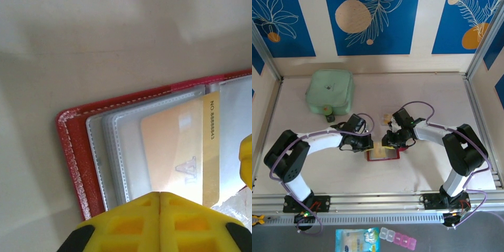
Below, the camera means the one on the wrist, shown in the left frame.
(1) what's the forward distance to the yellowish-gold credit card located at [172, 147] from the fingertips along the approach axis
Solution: 2.5 centimeters
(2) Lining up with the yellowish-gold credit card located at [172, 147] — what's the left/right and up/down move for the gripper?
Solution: right: 0.7 centimeters, up: 1.4 centimeters
